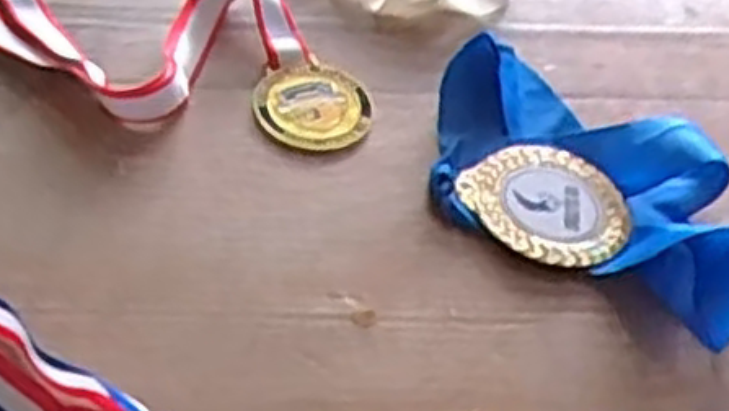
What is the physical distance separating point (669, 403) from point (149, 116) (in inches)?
10.41

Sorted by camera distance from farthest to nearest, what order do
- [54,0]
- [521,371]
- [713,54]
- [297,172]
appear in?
1. [713,54]
2. [54,0]
3. [297,172]
4. [521,371]

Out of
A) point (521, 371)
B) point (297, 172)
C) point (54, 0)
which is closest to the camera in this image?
point (521, 371)

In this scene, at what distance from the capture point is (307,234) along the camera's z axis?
1.615ft

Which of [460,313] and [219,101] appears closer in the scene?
[460,313]

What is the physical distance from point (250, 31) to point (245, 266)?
0.563ft

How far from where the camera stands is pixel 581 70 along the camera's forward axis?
604mm

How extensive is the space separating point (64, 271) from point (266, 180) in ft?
0.355

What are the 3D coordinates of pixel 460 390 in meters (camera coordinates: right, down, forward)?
(0.039, 0.075, 0.456)

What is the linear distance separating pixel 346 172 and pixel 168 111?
0.295ft

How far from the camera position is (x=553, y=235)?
20.14 inches

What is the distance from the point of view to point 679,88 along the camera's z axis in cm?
60.3

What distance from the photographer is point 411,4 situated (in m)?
0.601

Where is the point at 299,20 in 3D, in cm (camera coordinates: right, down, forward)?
(-3.4, -9.7, 58.2)

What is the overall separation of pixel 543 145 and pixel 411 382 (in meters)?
0.157

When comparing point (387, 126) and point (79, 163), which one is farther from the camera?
point (387, 126)

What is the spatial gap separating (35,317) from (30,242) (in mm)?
39

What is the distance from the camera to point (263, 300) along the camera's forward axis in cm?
46.3

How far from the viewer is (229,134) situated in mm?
533

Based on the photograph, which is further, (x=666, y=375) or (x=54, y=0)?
(x=54, y=0)

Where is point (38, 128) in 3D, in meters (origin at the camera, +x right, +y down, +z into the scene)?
(-0.153, -0.037, 0.507)

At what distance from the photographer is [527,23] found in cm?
62.3

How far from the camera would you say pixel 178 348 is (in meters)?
0.440
